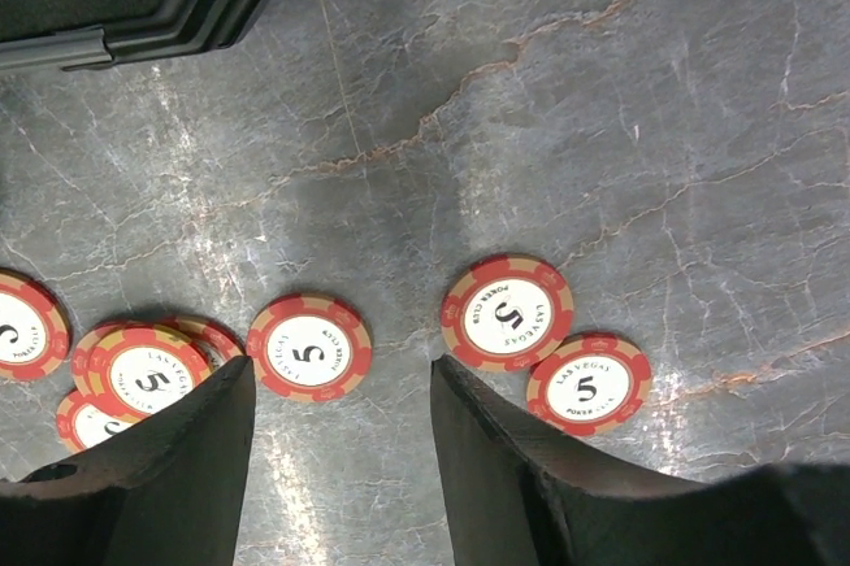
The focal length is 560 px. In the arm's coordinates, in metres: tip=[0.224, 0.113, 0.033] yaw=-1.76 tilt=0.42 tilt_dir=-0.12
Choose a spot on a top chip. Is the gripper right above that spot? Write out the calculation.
Top chip: pixel (510, 300)
Going straight down, the gripper lands at: (345, 320)
Error right in the picture ≈ 0.049 m
Error up in the picture ≈ 0.007 m
Picture right, in the arm's axes = (cos(yaw), sin(yaw)) = (cos(-1.76), sin(-1.76)) = (-0.188, -0.982)
Picture up, in the arm's axes = (-sin(yaw), cos(yaw)) = (0.982, -0.188)
Move = error right × picture right + error up × picture up = 0.049 × (-0.188, -0.982) + 0.007 × (0.982, -0.188) = (-0.002, -0.049) m
New position = tip + move = (0.224, 0.113) + (-0.002, -0.049) = (0.222, 0.064) m
Distance to move = √((-0.002)² + (-0.049)²) = 0.049 m
Lined up (within 0.02 m)? 0.049 ≥ 0.02, so no
